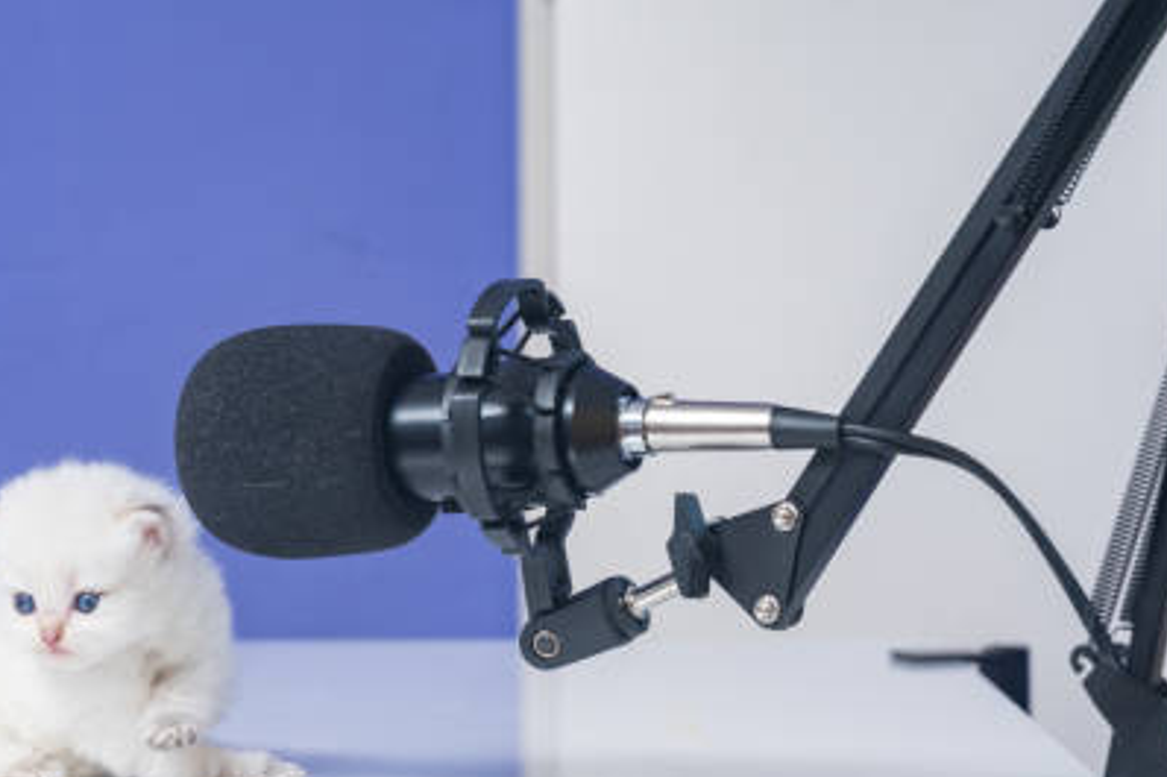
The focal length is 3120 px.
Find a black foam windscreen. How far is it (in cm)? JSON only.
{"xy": [300, 441], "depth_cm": 93.4}
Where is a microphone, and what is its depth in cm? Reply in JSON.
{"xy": [423, 429], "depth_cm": 93.1}
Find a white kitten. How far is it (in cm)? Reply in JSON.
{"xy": [68, 655], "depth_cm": 99.1}
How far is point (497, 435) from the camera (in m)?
0.920
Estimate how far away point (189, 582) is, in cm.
102.1
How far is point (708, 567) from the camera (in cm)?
94.9
